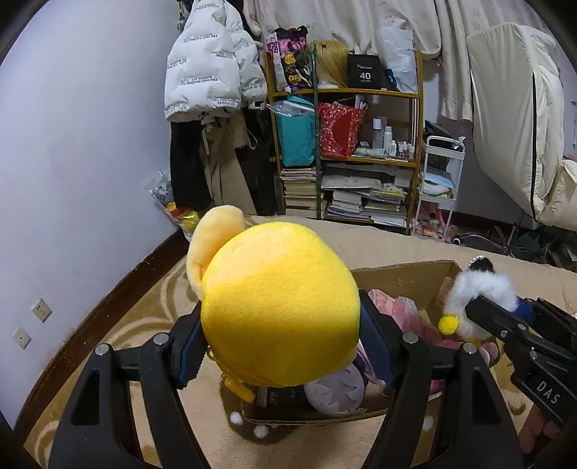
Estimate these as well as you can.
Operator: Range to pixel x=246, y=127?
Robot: About 1017 mm.
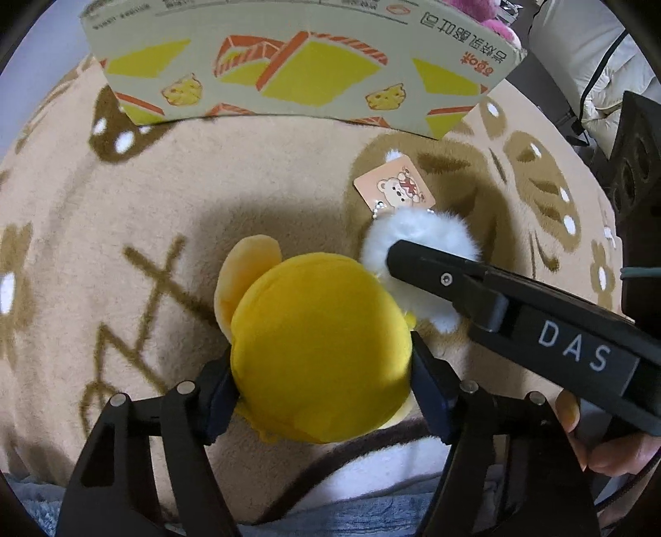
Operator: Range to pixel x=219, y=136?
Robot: About 138 mm.
